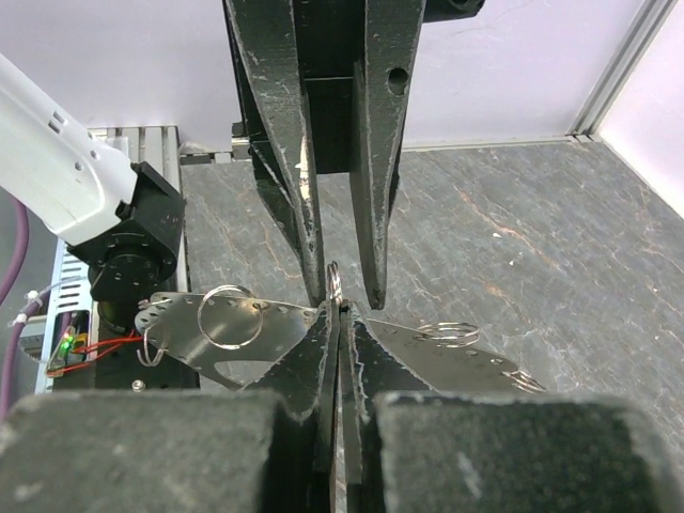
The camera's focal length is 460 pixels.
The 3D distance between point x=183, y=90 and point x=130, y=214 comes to 35.8 cm.
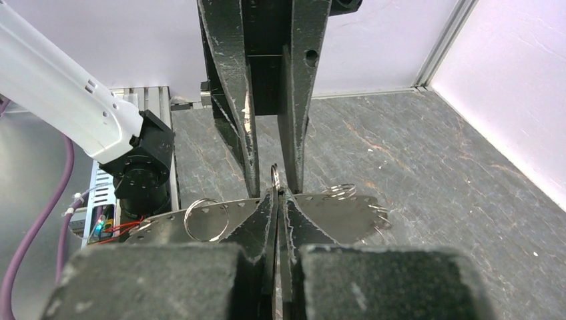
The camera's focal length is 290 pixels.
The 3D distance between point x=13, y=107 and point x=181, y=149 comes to 32.4 cm.
